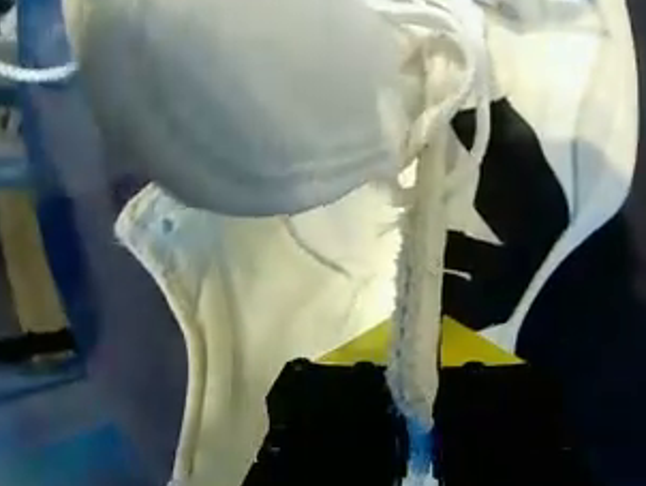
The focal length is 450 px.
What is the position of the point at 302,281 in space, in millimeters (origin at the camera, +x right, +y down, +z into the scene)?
(-10, 19, 217)

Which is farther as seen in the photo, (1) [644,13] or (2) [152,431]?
(2) [152,431]

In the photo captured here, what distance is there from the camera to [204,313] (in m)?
0.226

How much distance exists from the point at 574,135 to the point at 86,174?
0.363 m

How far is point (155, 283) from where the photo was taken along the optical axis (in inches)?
12.36

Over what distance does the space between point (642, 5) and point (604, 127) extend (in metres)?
0.075

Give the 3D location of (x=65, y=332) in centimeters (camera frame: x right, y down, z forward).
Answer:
(-25.0, 9.6, 37.9)

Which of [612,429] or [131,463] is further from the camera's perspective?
[131,463]

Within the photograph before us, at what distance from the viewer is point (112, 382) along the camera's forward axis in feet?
1.157

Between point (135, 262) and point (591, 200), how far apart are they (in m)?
0.304

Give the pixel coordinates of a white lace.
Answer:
(426, 204)

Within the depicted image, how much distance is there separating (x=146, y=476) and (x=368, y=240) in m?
0.323

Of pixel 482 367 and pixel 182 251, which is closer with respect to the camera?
pixel 482 367

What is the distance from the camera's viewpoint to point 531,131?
19.3cm

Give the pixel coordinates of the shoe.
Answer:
(240,76)

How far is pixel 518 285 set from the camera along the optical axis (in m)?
0.206

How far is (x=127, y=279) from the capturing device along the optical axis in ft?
1.079

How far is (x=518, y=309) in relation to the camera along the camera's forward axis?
20.7 cm

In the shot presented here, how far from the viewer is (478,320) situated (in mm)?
215
